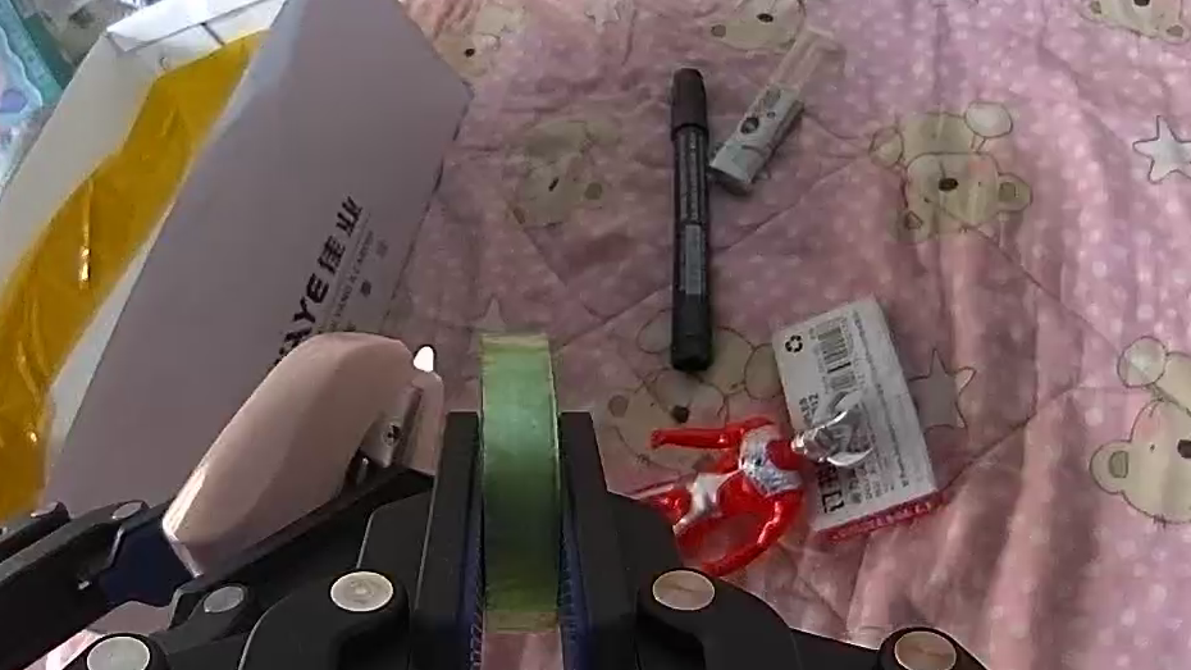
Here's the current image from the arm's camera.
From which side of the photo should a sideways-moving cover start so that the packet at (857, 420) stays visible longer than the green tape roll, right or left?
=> Left.
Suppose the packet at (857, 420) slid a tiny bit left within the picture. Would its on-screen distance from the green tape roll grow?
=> No.
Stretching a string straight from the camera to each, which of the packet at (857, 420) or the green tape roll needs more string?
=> The packet.
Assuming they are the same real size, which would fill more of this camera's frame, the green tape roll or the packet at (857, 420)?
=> The green tape roll.
